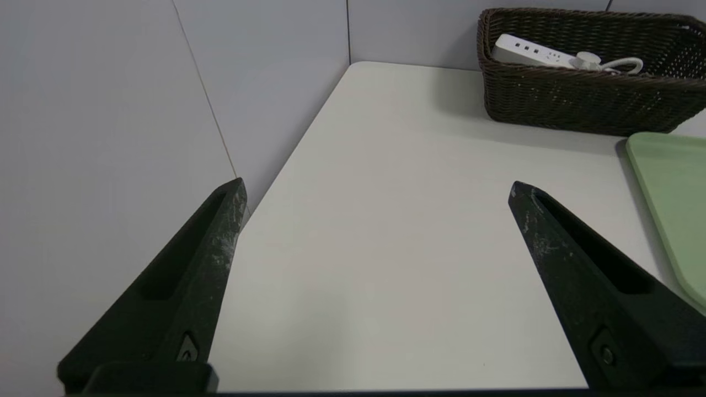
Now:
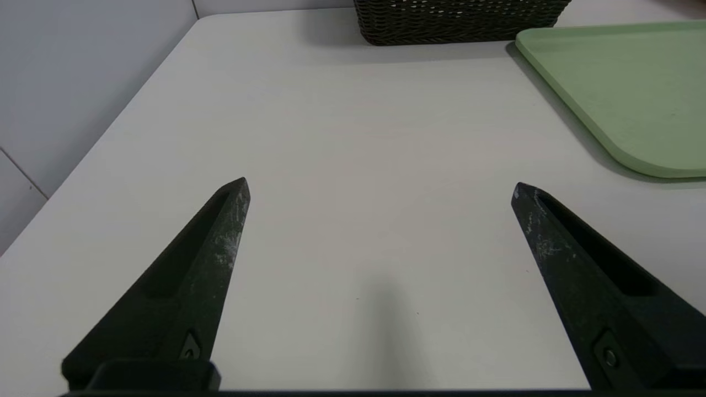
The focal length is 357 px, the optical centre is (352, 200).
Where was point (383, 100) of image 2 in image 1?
[491, 180]
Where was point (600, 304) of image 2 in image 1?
on the gripper
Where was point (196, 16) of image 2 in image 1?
[349, 61]
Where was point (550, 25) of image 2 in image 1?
[666, 132]
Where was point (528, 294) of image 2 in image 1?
[564, 374]
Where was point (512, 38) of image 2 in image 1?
[625, 136]
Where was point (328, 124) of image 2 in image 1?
[443, 195]
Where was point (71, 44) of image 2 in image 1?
[277, 105]
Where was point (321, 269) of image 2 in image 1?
[422, 314]
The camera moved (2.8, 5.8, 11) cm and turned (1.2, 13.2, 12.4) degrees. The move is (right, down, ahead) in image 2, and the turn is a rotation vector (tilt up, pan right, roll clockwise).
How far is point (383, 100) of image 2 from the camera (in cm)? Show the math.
In image 1: (491, 180)
Lens distortion: small
Corrected for the turn = (491, 180) rotated by (-1.2, -13.2, -12.4) degrees = (397, 169)
Parallax in y = 169 - 100 = 69 px
Pixels from centre = 169 - 200 = -31 px
Depth = (focal length × move down - pixels from centre × move ahead) / parallax = (357 × 5.8 - (-31) × 11) / 69 = (2070.6 - (-341)) / 69 = 2411.6 / 69 = 35.0 cm
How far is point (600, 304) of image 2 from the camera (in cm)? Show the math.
In image 1: it moves with the camera, so can't triangulate
Depth by eye ≈ 7.9 cm
